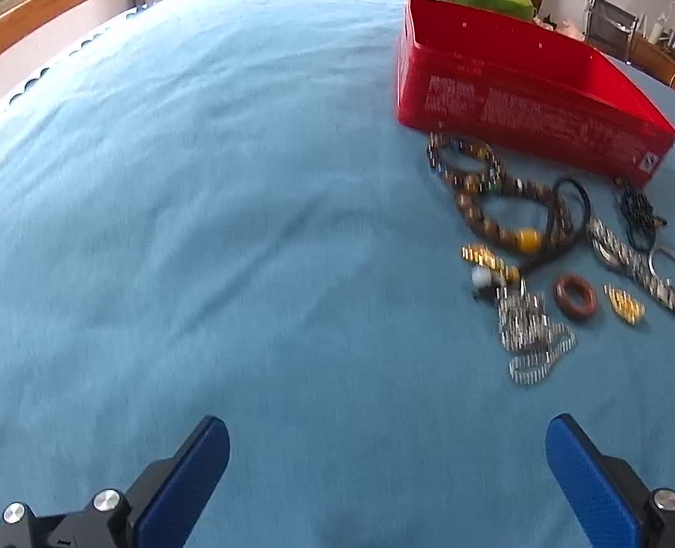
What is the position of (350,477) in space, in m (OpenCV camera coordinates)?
(0.003, 0.079, 0.138)

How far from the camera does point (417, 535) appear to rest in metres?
0.12

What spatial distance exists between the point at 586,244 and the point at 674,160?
0.31 meters

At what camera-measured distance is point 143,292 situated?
0.18 metres

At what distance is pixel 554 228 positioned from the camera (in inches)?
8.78

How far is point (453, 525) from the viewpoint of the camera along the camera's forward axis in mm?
125

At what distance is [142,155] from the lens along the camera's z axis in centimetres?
25.5

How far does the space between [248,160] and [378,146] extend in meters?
0.09

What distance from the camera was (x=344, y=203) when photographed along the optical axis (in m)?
0.23

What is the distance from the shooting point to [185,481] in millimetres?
80

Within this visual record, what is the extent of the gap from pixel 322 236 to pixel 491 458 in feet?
0.46

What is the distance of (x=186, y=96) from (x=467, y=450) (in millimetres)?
347

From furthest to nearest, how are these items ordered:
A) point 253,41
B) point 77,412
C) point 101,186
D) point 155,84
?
point 253,41, point 155,84, point 101,186, point 77,412

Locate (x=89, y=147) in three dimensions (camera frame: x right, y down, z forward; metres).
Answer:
(-0.213, -0.111, 0.267)

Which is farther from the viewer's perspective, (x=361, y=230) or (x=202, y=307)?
(x=361, y=230)

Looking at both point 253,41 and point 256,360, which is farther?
point 253,41

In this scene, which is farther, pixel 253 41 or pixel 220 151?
pixel 253 41

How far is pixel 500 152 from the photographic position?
10.86 inches

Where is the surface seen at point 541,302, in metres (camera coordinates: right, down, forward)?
(0.111, 0.014, 0.191)

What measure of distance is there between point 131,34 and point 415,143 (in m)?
0.53

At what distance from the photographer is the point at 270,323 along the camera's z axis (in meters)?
0.18

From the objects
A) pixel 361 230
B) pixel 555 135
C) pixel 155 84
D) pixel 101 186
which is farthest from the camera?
pixel 155 84

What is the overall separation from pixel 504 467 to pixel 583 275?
0.14 metres
